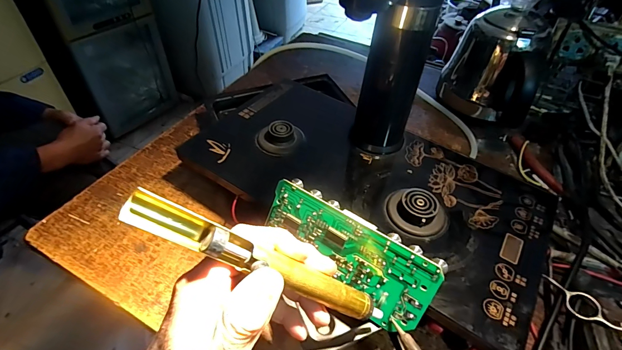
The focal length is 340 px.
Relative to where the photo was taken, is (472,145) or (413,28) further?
(472,145)

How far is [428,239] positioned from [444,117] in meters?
0.279

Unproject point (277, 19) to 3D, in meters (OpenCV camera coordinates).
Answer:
(-0.225, -1.034, 2.264)

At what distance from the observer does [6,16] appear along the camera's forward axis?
103.3 centimetres

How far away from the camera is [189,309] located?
191 mm

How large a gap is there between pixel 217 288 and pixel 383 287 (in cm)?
13.5

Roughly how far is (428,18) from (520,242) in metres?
0.221

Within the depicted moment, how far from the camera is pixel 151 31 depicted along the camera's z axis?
150.8 centimetres

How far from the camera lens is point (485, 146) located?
0.489 m

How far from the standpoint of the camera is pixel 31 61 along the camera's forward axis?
1145 millimetres

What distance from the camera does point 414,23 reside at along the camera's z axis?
299mm

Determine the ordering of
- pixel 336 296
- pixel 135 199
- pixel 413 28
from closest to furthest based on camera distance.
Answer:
pixel 135 199
pixel 336 296
pixel 413 28

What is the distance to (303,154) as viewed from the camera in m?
0.382

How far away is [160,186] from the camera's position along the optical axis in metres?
0.396

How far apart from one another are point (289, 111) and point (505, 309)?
0.308 m

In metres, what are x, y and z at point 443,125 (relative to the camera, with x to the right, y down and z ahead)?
(0.200, -0.074, 0.513)

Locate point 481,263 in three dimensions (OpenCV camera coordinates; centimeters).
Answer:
(15.0, 7.8, 29.9)

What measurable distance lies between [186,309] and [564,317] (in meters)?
0.333

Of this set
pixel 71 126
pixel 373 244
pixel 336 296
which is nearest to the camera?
pixel 336 296

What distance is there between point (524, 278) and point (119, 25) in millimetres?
1600

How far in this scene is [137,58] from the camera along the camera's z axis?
5.164 feet

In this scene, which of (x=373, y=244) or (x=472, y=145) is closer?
(x=373, y=244)

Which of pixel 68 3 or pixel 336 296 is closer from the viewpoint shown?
pixel 336 296
